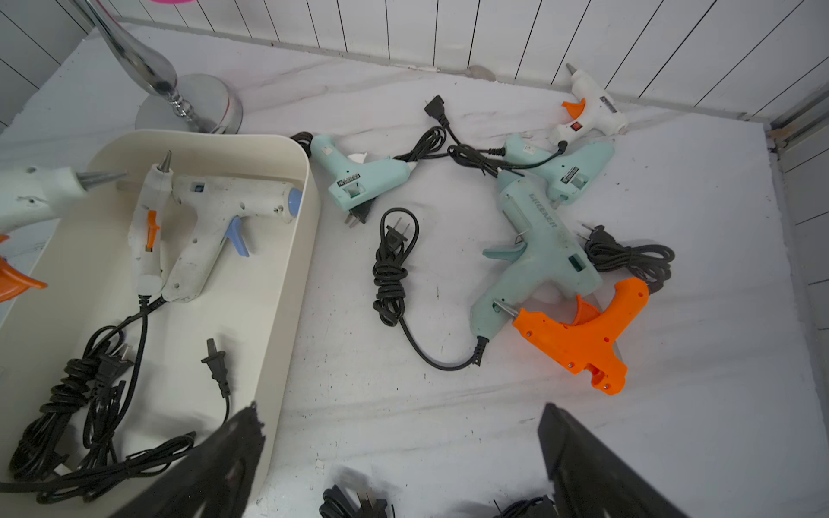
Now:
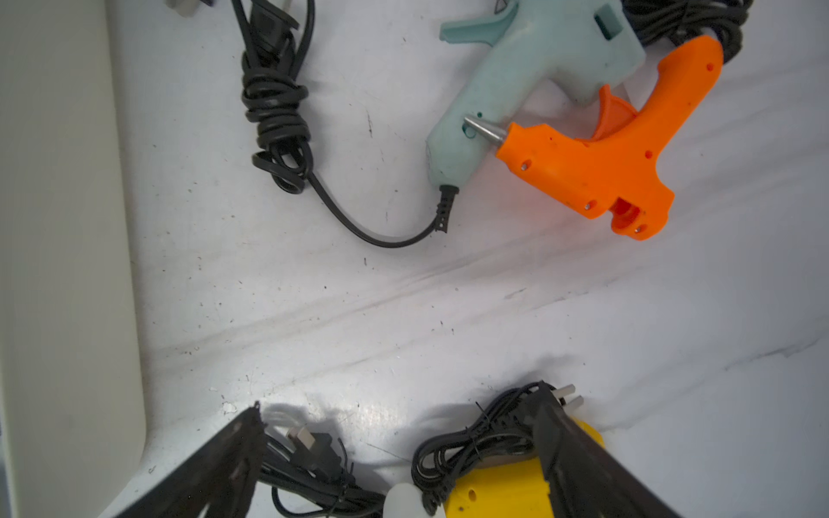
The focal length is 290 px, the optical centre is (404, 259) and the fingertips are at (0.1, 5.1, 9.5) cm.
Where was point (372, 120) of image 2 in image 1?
[439, 290]
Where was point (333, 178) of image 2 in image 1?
[413, 320]
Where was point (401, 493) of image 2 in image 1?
out of view
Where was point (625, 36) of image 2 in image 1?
[589, 270]
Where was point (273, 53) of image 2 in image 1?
[392, 252]
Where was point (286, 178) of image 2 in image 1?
[387, 317]
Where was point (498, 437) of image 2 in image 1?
out of view
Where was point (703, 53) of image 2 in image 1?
[635, 286]
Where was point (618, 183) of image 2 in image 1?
[588, 354]
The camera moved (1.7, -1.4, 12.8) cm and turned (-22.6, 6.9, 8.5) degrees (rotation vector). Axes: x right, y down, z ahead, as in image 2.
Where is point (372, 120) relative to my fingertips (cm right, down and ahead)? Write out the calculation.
Same point in image 1: (439, 290)
Lens distortion: small, but non-square pixels can throw off triangulation
Depth ≈ 19.4 cm
Right of the camera ≈ -2.1 cm
Down from the camera ≈ -8.7 cm
From the fingertips = (right, down, depth) - fingertips = (-2.1, -8.7, 19.4) - (0.1, 5.1, 9.5) = (-2.2, -13.8, 9.9) cm
Between the fingers? no
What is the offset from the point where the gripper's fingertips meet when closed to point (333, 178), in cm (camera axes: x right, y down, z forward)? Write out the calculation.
Same point in image 1: (413, 320)
Lens distortion: small
Corrected for the turn = (413, 320) rotated by (22.6, -6.9, -8.5) degrees = (378, 205)
Parallax in x = 378 - 333 = 45 px
Pixels from centre = 378 - 404 = -26 px
Depth = (focal length × move right - pixels from centre × move ahead) / parallax = (290 × 1.7 - (-26) × 12.8) / 45 = (493 - (-332.8)) / 45 = 825.8 / 45 = 18.4 cm
Right of the camera ≈ -4.4 cm
Down from the camera ≈ -4.8 cm
From the fingertips = (right, down, depth) - fingertips = (-4.4, -4.8, 18.4) - (0.1, 5.1, 9.5) = (-4.5, -9.9, 8.9) cm
Between the fingers? no
